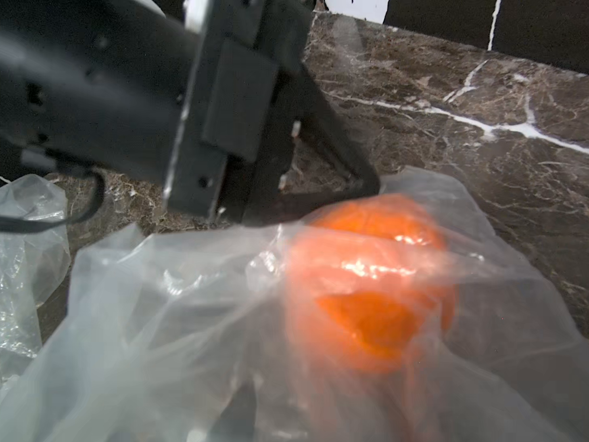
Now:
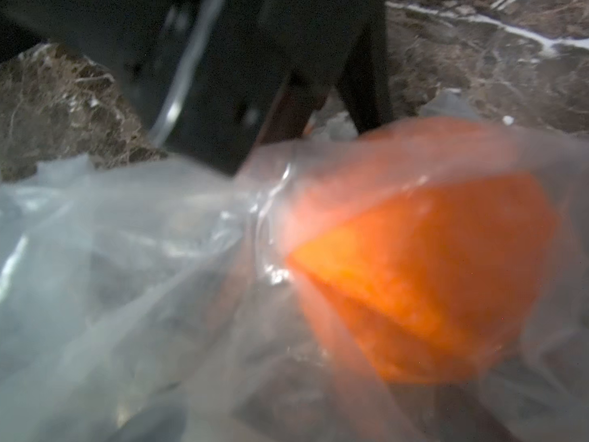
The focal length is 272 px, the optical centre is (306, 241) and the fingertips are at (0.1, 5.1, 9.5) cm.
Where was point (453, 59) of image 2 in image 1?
[411, 146]
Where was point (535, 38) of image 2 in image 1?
[478, 125]
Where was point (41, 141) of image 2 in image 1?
[92, 225]
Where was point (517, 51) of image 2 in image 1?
[463, 136]
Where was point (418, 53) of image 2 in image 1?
[384, 142]
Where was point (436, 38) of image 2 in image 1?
[398, 129]
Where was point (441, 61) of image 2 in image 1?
[401, 148]
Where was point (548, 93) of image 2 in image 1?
[487, 172]
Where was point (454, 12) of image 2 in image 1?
[413, 105]
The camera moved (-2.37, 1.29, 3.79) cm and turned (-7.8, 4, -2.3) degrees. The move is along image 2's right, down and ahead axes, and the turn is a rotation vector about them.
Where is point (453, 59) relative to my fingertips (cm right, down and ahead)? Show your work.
Same point in image 1: (411, 146)
Lens distortion: small
Corrected for the turn = (411, 146) rotated by (7.8, -4, 2.3) degrees = (400, 109)
Disparity in x = 400 - 453 = -53 px
Pixels from centre = 400 - 306 = 94 px
Depth = (focal length · move right - pixels from centre · move ahead) / disparity = (272 · (-2.37) - 94 · 3.79) / (-53) = (-644.64 - 356.26) / (-53) = -1000.9 / (-53) = 18.9 cm
Right of the camera ≈ 10.2 cm
Down from the camera ≈ -11.8 cm
Offset = (right, down, depth) - fingertips = (10.2, -11.8, 18.9) - (0.1, 5.1, 9.5) = (10.1, -16.9, 9.4) cm
Is that point where the fingertips would close? no
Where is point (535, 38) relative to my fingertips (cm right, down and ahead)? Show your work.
Same point in image 1: (478, 125)
Lens distortion: small
Corrected for the turn = (478, 125) rotated by (7.8, -4, 2.3) degrees = (468, 92)
Disparity in x = 468 - 535 = -67 px
Pixels from centre = 468 - 306 = 162 px
Depth = (focal length · move right - pixels from centre · move ahead) / disparity = (272 · (-2.37) - 162 · 3.79) / (-67) = (-644.64 - 613.98) / (-67) = -1258.62 / (-67) = 18.8 cm
Right of the camera ≈ 15.9 cm
Down from the camera ≈ -13.2 cm
Offset = (right, down, depth) - fingertips = (15.9, -13.2, 18.8) - (0.1, 5.1, 9.5) = (15.8, -18.3, 9.3) cm
Is that point where the fingertips would close? no
